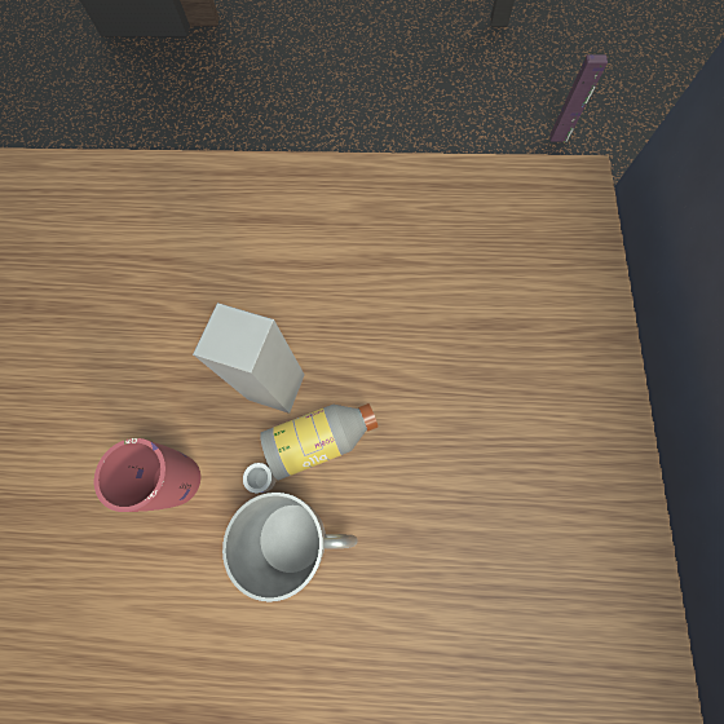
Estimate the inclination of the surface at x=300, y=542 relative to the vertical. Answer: about 90°
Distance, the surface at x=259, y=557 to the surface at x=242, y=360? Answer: about 230 mm
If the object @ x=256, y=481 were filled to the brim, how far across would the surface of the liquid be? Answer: about 24 mm
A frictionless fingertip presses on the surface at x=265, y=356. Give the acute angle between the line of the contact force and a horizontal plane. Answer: about 1°
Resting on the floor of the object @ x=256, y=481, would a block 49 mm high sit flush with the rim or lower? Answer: no
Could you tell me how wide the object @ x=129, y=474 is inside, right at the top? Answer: about 60 mm
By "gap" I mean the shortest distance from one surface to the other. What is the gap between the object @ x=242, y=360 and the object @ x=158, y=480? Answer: about 90 mm
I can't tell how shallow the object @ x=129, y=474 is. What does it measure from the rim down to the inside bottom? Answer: about 98 mm
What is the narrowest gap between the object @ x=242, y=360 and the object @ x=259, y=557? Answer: about 97 mm
